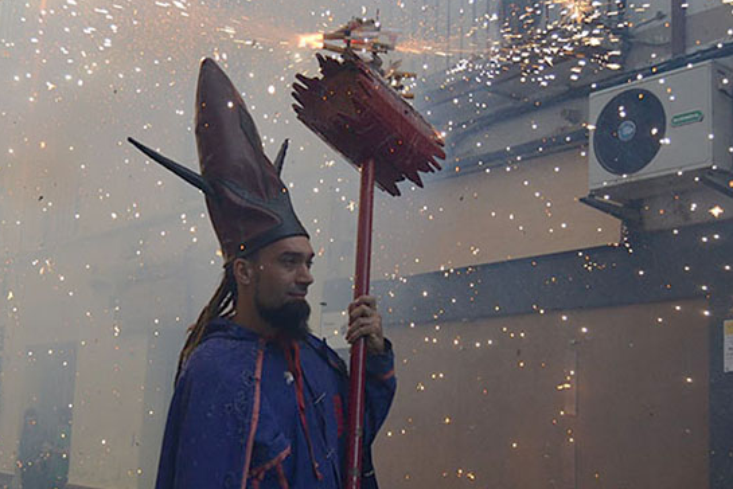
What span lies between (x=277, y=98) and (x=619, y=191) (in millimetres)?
4809

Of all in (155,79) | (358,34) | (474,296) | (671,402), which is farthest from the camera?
(155,79)

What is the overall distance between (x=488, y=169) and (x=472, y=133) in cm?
42

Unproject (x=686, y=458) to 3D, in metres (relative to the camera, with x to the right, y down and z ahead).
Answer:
(2.30, 1.55, 7.83)

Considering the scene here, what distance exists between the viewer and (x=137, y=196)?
14341mm

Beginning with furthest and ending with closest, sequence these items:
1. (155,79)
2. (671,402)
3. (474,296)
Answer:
(155,79)
(474,296)
(671,402)

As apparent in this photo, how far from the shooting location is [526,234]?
936cm

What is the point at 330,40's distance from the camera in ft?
11.0

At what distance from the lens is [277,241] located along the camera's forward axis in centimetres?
300

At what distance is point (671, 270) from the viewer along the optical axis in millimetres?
8133

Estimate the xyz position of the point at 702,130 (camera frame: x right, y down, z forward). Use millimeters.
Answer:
(2300, -777, 7586)

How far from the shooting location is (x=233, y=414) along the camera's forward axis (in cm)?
271

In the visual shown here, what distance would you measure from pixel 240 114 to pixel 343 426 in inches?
38.8

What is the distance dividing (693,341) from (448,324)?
8.31 ft

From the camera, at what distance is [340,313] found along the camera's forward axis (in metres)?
10.7

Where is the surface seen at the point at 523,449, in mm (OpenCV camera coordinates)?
(1309, 1720, 8945)

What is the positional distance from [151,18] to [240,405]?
495 inches

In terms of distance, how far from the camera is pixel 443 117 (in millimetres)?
10188

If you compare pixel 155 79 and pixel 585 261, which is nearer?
pixel 585 261

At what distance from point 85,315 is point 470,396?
7689mm

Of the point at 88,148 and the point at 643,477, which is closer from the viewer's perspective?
the point at 643,477

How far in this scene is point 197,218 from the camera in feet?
42.7

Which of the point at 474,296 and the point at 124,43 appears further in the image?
the point at 124,43
